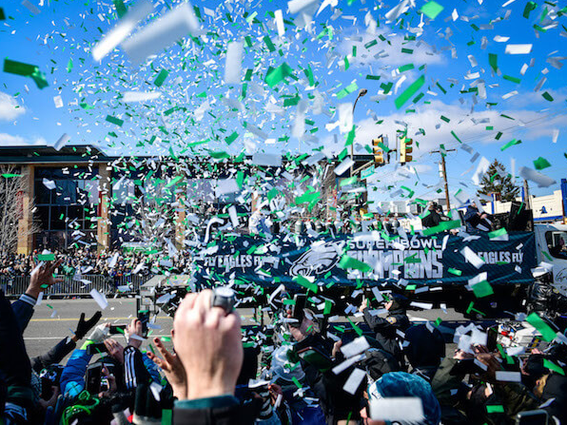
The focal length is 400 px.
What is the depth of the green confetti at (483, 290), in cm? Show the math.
Endpoints: (473, 293), (492, 287)
Real size ≈ 18.5 cm
Size in the image = √((492 − 473)² + (293 − 287)²) = 20 px
Distance from the camera = focal length × real size / size in the image = 400 × 18.5 / 20 = 370.0 cm
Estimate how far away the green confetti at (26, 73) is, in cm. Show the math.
Endpoints: (3, 62), (48, 83)
Real size ≈ 25.7 cm
Size in the image = √((48 − 3)² + (83 − 62)²) = 50 px
Distance from the camera = focal length × real size / size in the image = 400 × 25.7 / 50 = 205.6 cm
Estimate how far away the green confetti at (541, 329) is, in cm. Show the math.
Endpoints: (528, 314), (553, 339)
Real size ≈ 27.3 cm
Size in the image = √((553 − 528)² + (339 − 314)²) = 35 px
Distance from the camera = focal length × real size / size in the image = 400 × 27.3 / 35 = 312.0 cm
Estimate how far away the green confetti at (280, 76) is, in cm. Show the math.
Endpoints: (264, 81), (289, 66)
Real size ≈ 23.1 cm
Size in the image = √((289 − 264)² + (81 − 66)²) = 29 px
Distance from the camera = focal length × real size / size in the image = 400 × 23.1 / 29 = 318.6 cm
